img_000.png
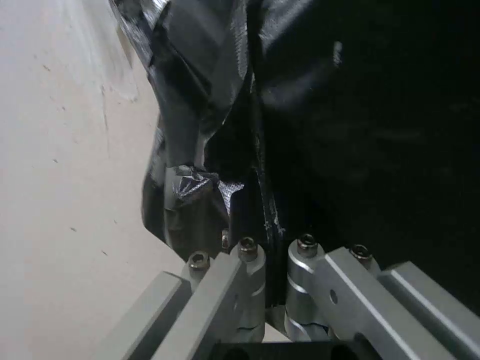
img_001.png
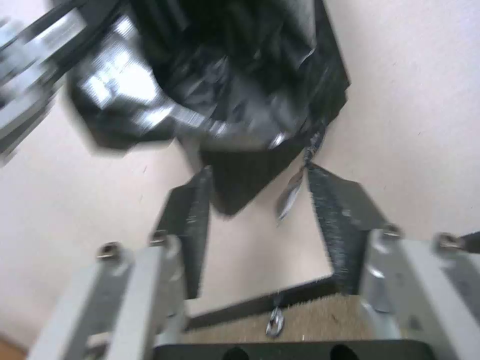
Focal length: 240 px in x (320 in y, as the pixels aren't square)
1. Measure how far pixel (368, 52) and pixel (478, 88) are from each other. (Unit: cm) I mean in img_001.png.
16.8 centimetres
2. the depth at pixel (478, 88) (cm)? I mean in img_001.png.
35.5 centimetres
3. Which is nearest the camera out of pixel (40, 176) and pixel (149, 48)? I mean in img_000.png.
pixel (149, 48)
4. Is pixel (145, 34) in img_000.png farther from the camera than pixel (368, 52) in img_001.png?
no
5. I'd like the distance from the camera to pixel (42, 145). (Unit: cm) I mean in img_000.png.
19.0 centimetres
